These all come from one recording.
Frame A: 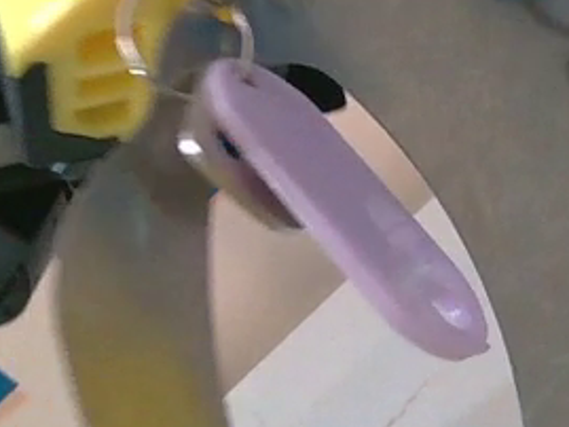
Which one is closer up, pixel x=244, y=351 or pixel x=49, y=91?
pixel x=49, y=91
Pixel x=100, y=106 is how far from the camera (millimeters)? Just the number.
144
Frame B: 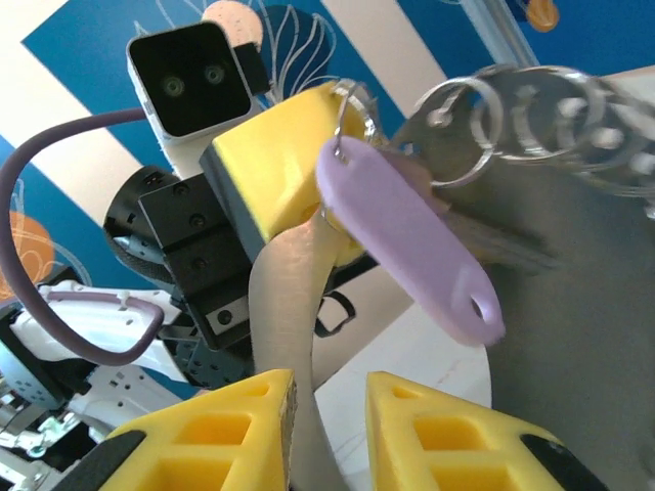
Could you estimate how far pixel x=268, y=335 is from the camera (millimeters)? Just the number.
108
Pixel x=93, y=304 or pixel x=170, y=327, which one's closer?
pixel x=170, y=327
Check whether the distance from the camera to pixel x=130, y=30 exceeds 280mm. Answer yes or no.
yes
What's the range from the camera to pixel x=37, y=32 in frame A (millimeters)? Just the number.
121
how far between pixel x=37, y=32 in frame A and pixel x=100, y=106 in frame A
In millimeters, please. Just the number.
25
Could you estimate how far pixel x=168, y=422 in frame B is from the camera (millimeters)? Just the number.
67
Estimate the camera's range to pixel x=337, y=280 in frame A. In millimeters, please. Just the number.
860
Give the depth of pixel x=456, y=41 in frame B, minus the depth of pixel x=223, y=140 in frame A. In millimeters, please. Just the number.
637
